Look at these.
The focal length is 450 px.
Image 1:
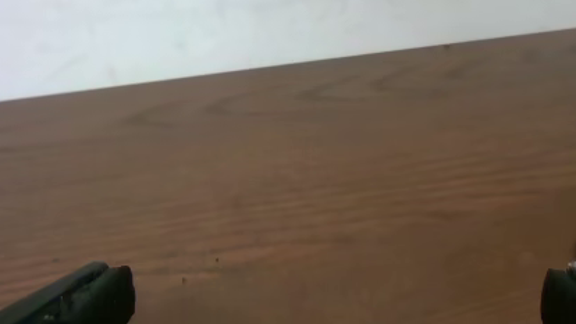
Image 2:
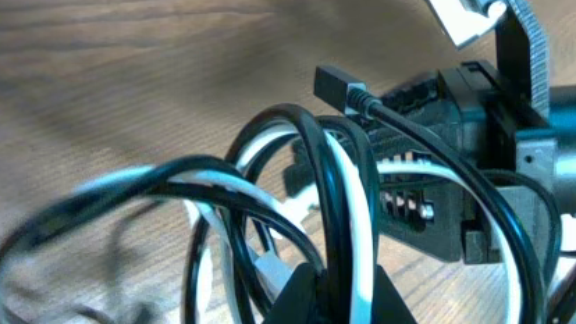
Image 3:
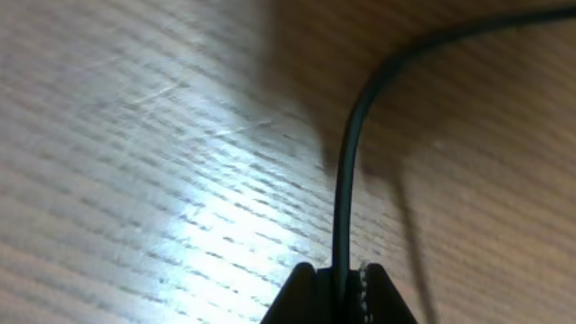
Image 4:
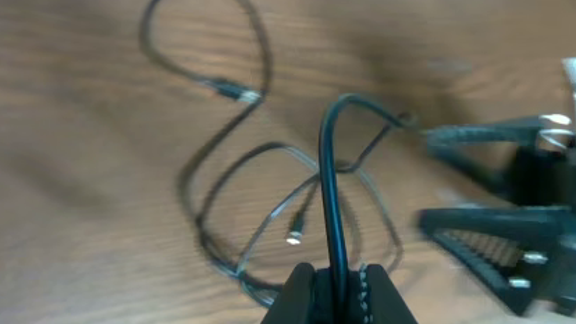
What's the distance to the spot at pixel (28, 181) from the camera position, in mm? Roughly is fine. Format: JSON {"answer_mm": 319}
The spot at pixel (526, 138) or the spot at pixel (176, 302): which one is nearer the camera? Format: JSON {"answer": "spot at pixel (526, 138)"}
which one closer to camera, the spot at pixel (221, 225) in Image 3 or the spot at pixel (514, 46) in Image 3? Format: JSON {"answer": "spot at pixel (514, 46) in Image 3"}
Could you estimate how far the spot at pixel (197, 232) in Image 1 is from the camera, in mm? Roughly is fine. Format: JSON {"answer_mm": 366}
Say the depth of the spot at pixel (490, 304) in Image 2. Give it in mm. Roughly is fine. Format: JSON {"answer_mm": 427}
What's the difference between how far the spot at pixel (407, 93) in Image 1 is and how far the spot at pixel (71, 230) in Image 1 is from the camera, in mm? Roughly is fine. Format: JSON {"answer_mm": 157}
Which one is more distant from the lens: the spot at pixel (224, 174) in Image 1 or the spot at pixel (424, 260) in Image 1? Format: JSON {"answer": "spot at pixel (224, 174) in Image 1"}
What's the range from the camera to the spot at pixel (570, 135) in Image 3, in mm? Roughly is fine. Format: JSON {"answer_mm": 107}
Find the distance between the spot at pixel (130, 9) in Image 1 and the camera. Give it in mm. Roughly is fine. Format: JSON {"answer_mm": 542}
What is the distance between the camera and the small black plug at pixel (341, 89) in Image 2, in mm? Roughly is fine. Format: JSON {"answer_mm": 216}
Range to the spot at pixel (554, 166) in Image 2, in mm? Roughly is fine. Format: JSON {"answer_mm": 159}
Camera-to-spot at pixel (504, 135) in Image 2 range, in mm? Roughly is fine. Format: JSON {"answer_mm": 165}
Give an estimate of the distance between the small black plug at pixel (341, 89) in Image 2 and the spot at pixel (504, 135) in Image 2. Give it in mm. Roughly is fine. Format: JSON {"answer_mm": 81}
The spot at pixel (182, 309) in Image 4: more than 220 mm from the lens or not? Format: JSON {"answer": true}
